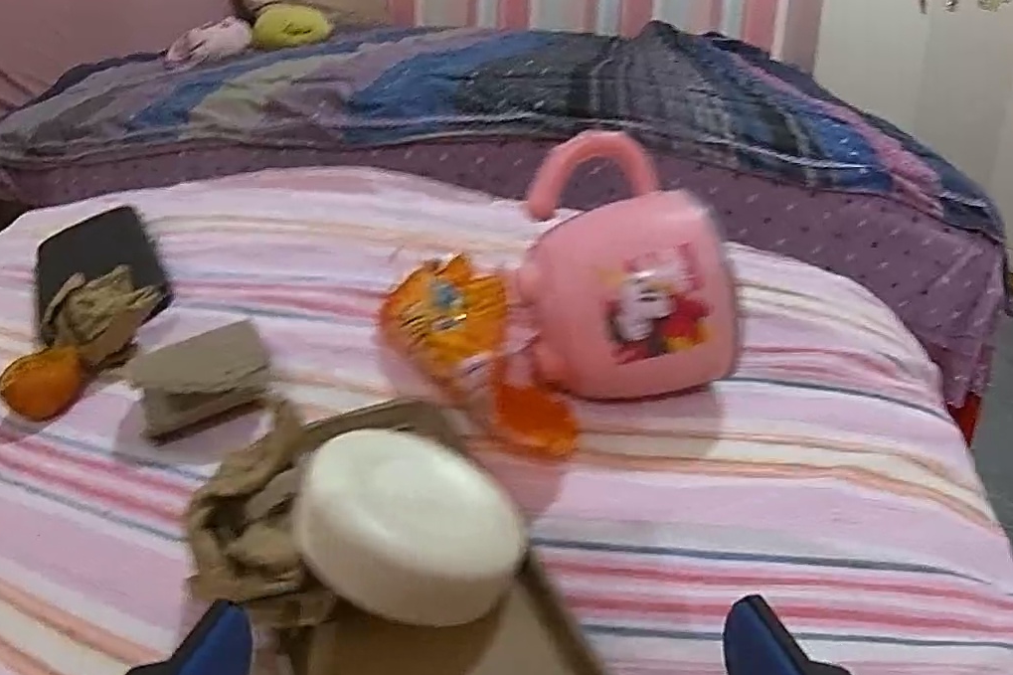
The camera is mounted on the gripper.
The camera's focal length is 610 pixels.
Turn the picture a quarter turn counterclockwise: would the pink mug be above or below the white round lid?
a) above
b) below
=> a)
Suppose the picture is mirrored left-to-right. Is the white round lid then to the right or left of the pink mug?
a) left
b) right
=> b)
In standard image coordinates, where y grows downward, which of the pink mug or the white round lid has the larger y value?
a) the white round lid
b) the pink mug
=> a)
